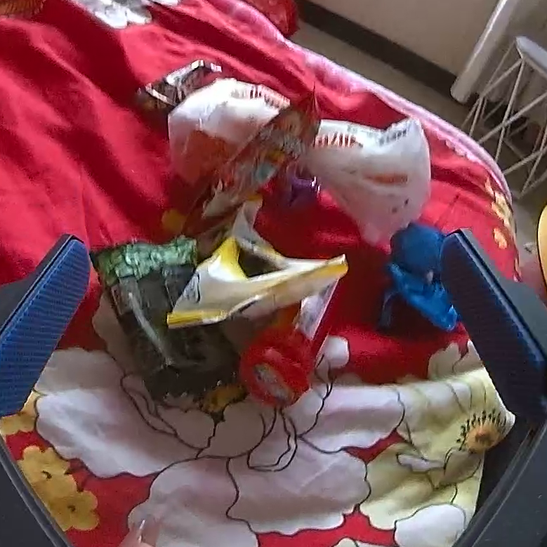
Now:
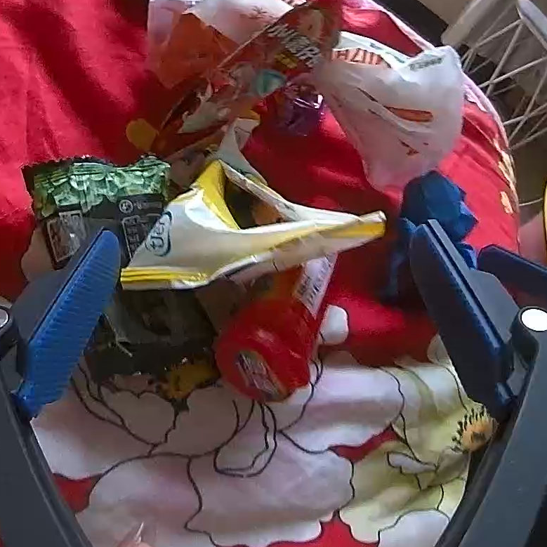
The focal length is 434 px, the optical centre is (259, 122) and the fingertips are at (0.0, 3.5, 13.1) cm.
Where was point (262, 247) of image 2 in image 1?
[261, 289]
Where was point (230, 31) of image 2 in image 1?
[231, 138]
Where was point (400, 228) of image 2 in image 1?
[389, 272]
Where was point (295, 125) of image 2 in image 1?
[296, 201]
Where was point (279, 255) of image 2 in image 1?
[275, 295]
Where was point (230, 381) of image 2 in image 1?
[255, 394]
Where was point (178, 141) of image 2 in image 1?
[203, 224]
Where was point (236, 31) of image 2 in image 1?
[235, 137]
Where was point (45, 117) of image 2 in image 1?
[99, 214]
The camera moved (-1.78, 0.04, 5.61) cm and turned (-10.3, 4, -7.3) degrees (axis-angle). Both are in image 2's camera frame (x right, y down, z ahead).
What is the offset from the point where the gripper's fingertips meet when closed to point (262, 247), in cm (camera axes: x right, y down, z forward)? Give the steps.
Match in image 1: (261, 289)
Lens distortion: small
Corrected for the turn = (261, 289) rotated by (10.3, -4, 7.3) degrees = (216, 202)
Disparity in x = 216 - 262 = -46 px
Pixels from centre = 216 - 259 = -43 px
Depth = (focal length * move right - pixels from centre * move ahead) / disparity = (434 * (-1.78) - (-43) * 5.61) / (-46) = (-772.52 - (-241.23)) / (-46) = -531.29 / (-46) = 11.5 cm
Right of the camera = (x - centre x) * depth / focal length = (262 - 259) * 11.5 / 434 = 0.1 cm
Down from the camera = (y - centre y) * depth / focal length = (247 - 122) * 11.5 / 434 = 3.3 cm
Offset = (right, down, depth) - fingertips = (0.1, 3.3, 11.5) - (0.0, 3.5, 13.1) = (0.1, -0.2, -1.6) cm
Would the fingertips close on that exact spot? yes
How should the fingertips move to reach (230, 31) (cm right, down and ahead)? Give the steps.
Match in image 1: (231, 138)
Lens distortion: small
Corrected for the turn = (231, 138) rotated by (10.3, -4, 7.3) degrees = (203, 54)
Disparity in x = 203 - 230 = -27 px
Pixels from centre = 203 - 259 = -56 px
Depth = (focal length * move right - pixels from centre * move ahead) / disparity = (434 * (-1.78) - (-56) * 5.61) / (-27) = (-772.52 - (-314.16)) / (-27) = -458.36 / (-27) = 17.0 cm
Right of the camera = (x - centre x) * depth / focal length = (230 - 259) * 17.0 / 434 = -1.1 cm
Down from the camera = (y - centre y) * depth / focal length = (31 - 122) * 17.0 / 434 = -3.6 cm
Offset = (right, down, depth) - fingertips = (-1.1, -3.6, 17.0) - (0.0, 3.5, 13.1) = (-1.1, -7.1, 3.9) cm
Would the fingertips close on that exact spot? no
